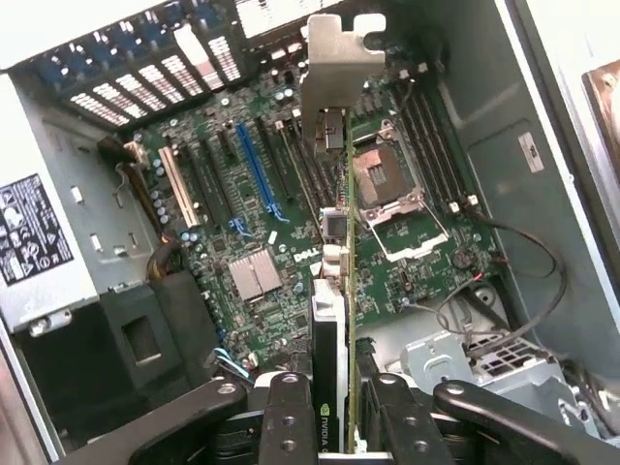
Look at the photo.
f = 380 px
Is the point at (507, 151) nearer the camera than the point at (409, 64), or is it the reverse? The point at (507, 151)
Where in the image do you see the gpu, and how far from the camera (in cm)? (327, 319), 13 cm
